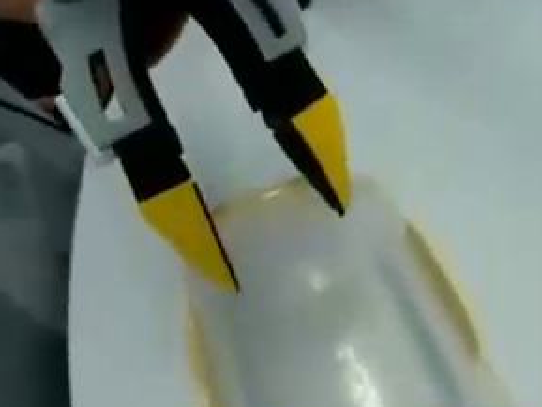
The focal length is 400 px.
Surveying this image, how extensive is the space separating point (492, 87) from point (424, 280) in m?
0.229

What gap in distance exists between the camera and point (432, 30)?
42.5cm

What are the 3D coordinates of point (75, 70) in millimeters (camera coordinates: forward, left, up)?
(125, 72, 47)

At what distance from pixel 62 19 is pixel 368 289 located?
21.6 cm

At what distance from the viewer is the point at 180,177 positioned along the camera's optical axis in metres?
0.139

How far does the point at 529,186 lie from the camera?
252 millimetres

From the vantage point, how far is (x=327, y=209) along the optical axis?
28.4 cm

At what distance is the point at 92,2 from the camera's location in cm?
12.1

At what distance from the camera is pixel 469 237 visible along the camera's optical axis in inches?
9.41

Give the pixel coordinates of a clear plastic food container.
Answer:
(329,374)

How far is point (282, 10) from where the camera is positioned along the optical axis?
0.477 feet

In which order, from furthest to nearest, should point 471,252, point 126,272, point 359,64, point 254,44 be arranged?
point 359,64, point 126,272, point 471,252, point 254,44

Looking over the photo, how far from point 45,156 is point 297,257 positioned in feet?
1.050

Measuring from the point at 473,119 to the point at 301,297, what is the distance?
21.7 cm

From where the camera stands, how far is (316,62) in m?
0.418

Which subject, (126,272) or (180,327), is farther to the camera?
(126,272)

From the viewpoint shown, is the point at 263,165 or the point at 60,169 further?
the point at 60,169

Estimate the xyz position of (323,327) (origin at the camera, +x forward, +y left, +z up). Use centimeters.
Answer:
(22.7, -3.0, -7.4)
